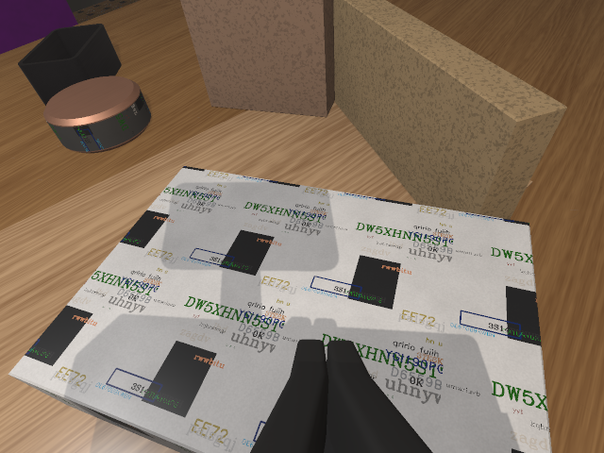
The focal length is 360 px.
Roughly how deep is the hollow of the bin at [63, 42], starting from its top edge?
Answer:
0.043 m
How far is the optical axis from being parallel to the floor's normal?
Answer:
42°
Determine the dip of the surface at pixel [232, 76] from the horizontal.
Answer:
90°
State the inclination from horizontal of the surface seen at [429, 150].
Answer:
90°
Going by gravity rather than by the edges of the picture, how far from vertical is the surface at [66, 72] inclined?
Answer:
0°
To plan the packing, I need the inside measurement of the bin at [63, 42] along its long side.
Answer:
0.094 m
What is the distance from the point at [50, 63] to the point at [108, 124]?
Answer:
0.122 m
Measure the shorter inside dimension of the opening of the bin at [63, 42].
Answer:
0.053 m
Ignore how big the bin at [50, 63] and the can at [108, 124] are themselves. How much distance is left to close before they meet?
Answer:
0.025 m
